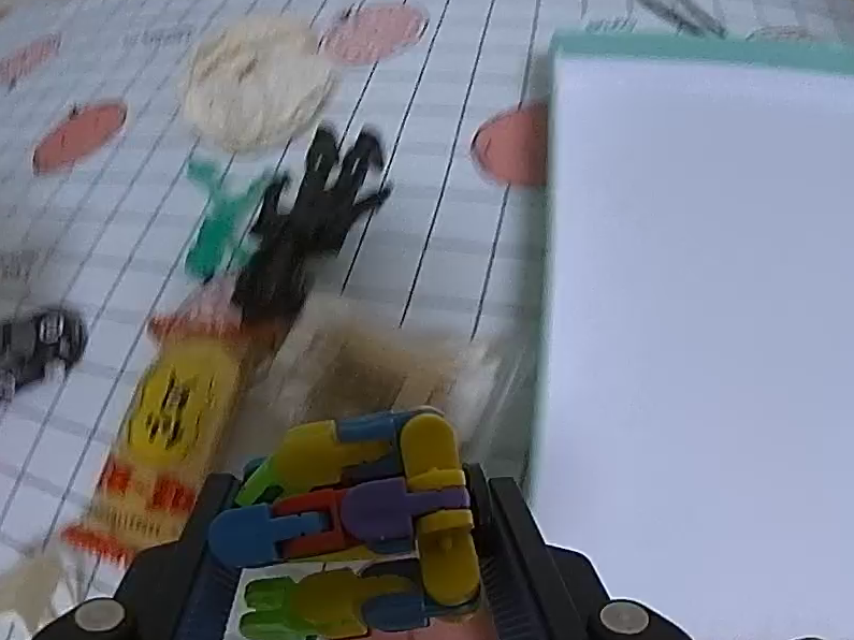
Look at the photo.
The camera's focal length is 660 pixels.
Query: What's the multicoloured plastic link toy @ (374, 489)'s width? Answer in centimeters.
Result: From the image, the width of the multicoloured plastic link toy @ (374, 489) is estimated at 4.0cm.
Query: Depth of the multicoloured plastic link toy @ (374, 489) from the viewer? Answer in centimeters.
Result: The depth of the multicoloured plastic link toy @ (374, 489) is 9.5cm.
